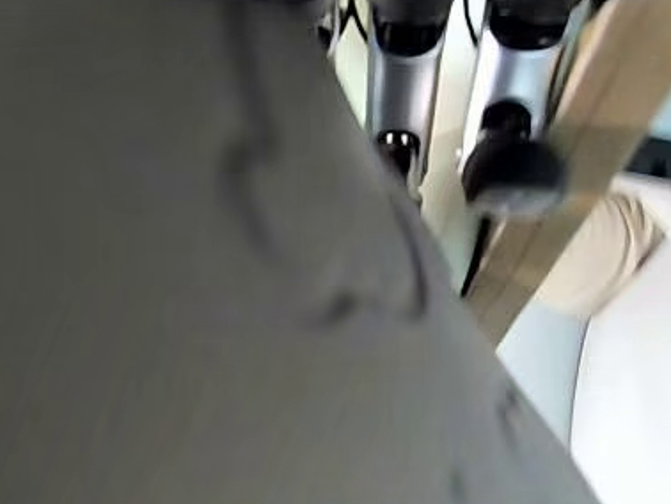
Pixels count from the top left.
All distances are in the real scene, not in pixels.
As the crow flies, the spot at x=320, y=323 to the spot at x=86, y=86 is 5 centimetres.
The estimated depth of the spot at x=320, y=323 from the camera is 8 centimetres.
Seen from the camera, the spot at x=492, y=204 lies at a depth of 13 centimetres.
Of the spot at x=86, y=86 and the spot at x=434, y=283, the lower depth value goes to the spot at x=86, y=86.
